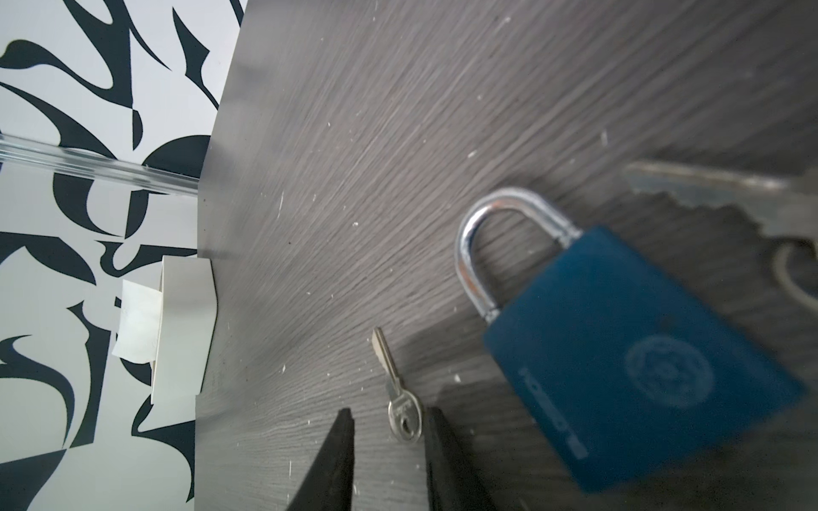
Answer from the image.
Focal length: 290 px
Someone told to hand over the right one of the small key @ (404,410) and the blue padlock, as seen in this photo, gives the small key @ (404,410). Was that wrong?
yes
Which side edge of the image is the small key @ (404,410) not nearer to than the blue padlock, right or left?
right
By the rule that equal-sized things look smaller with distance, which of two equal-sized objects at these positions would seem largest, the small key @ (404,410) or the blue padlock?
the blue padlock
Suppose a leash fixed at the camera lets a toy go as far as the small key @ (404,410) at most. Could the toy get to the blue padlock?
yes
